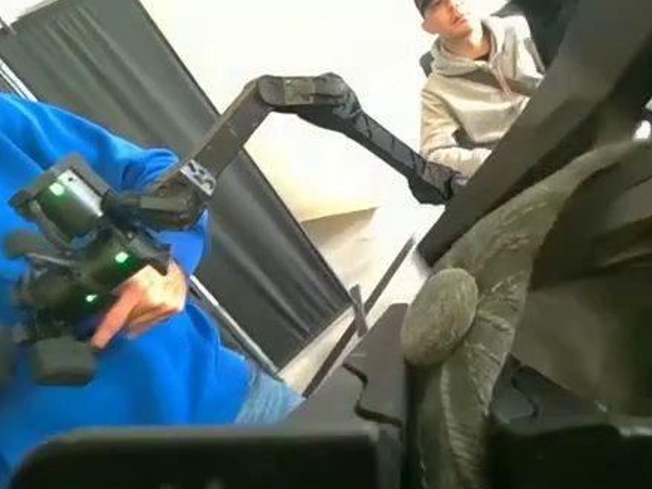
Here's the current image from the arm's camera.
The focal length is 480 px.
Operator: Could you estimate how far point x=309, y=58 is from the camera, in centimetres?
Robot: 225 cm
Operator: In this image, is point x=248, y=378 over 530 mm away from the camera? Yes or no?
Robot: yes
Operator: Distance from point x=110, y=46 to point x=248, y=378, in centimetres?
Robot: 164 cm
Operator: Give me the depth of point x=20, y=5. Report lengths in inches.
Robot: 71 in
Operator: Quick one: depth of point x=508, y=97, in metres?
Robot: 1.49 m
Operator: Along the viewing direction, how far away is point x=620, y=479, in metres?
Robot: 0.03 m
